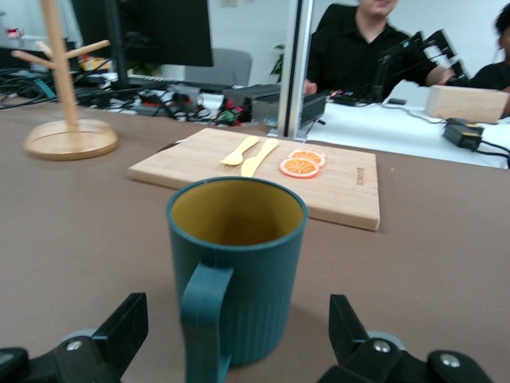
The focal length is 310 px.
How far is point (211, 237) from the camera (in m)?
0.222
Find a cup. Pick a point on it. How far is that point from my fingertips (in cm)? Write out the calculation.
Where the fingertips would meet: at (238, 311), depth ≈ 16.4 cm
Cup: at (248, 263), depth ≈ 15.1 cm
Ahead = object depth - fingertip depth = 15.1 - 16.4 = -1.3 cm
Right of the fingertips ≈ 0.6 cm
Down from the fingertips ≈ -2.9 cm
Distance = √(ahead² + right² + down²) = √((-1.3)² + 0.6² + (-2.9)²) = 3.2 cm
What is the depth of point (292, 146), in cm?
55.0
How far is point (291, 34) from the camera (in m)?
0.553
